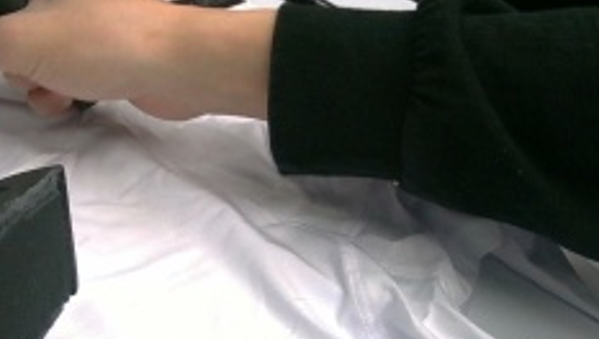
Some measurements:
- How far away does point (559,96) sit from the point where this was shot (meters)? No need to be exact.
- 0.20 m
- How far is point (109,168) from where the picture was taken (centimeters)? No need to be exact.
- 26 cm
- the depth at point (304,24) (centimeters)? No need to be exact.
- 22 cm
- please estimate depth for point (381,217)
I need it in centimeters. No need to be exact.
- 27 cm
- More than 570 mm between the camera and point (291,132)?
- Nope
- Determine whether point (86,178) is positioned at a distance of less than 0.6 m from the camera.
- Yep
